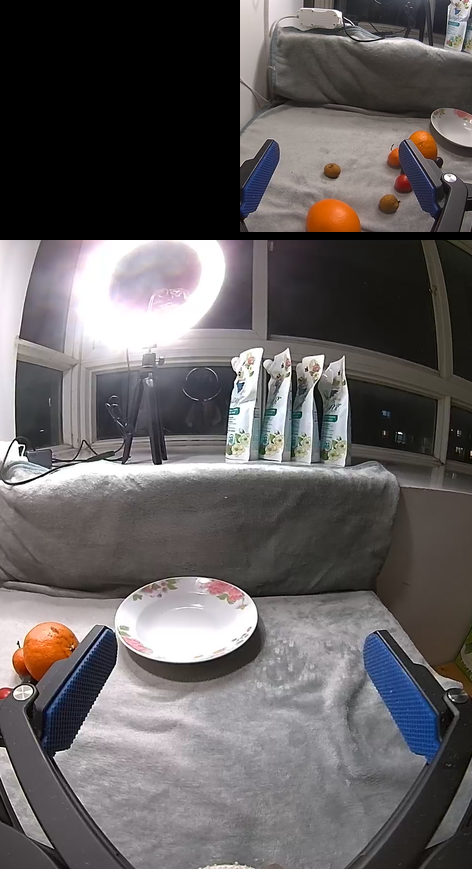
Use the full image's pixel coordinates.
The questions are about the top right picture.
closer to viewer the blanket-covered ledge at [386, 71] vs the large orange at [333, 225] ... the large orange
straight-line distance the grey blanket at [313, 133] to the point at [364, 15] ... 39.4 inches
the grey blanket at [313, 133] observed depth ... 15.4 inches
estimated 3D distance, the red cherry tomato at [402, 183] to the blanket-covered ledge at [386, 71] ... 10.5 inches
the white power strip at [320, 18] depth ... 16.2 inches
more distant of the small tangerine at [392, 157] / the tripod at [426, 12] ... the tripod
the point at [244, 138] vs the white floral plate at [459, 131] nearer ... the point at [244, 138]
